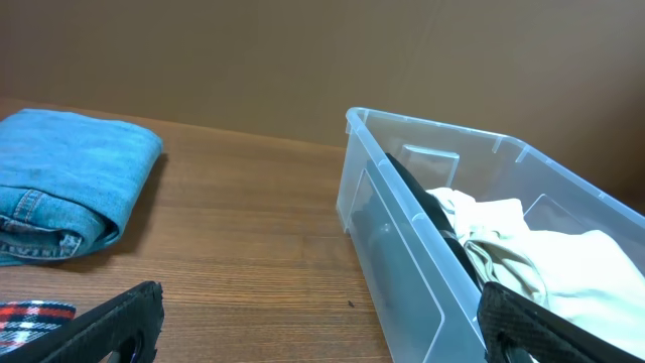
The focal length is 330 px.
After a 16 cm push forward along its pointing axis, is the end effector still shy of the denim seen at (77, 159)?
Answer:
Yep
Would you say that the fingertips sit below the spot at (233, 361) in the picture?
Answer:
Nope
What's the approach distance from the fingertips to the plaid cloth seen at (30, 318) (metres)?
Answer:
0.066
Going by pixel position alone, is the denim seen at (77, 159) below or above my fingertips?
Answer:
Above
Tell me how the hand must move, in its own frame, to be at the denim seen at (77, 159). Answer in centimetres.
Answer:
25.8 left; 5.6 down; 24.4 forward
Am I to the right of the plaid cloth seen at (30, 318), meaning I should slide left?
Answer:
Yep
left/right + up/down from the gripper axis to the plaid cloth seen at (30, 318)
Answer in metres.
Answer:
0.172 left; 0.084 down
